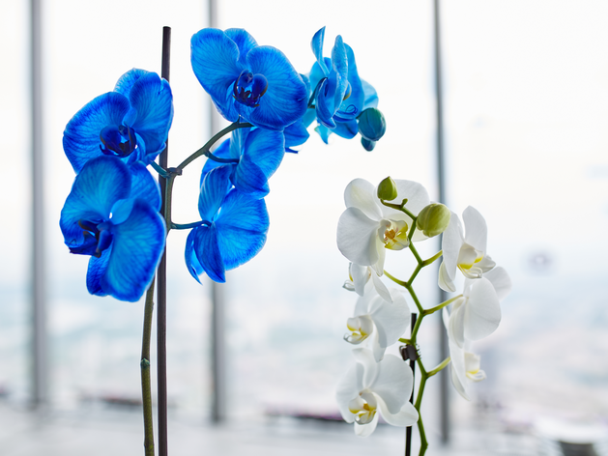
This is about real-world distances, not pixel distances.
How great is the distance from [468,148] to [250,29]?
1.17 metres

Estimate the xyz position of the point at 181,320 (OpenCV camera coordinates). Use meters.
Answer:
(-0.61, 0.46, 2.22)

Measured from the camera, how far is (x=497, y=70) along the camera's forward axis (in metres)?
1.90

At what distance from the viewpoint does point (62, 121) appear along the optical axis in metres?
2.46

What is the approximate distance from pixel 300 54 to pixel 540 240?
1.34 m

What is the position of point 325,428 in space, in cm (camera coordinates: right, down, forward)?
(10, 92, 207)

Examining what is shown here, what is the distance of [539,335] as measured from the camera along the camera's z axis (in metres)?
1.84

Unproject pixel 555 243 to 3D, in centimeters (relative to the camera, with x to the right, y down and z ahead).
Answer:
(101, 6, 184)

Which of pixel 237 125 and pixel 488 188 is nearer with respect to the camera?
pixel 237 125

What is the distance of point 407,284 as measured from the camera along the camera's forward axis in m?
0.32

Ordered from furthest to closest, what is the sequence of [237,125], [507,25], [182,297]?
[182,297], [507,25], [237,125]

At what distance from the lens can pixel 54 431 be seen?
2.14 m

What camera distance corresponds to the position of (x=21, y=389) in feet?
8.09

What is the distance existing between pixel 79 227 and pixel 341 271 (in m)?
1.88

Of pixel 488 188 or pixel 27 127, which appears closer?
pixel 488 188

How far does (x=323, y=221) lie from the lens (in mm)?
2108

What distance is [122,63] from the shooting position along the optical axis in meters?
2.36

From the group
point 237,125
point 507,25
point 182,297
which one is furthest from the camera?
point 182,297

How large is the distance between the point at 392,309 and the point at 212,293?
194 centimetres

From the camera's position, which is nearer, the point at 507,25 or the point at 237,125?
the point at 237,125

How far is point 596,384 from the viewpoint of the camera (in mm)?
1775

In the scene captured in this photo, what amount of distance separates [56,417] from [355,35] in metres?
2.39

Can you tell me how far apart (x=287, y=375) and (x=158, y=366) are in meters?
1.97
